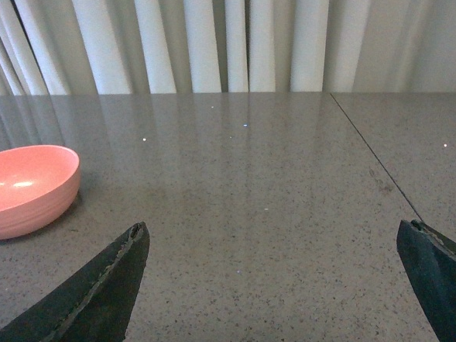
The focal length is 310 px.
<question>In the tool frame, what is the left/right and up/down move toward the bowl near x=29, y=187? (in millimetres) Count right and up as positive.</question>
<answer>[-271, -151]</answer>
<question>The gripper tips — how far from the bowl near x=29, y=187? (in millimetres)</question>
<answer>389</answer>
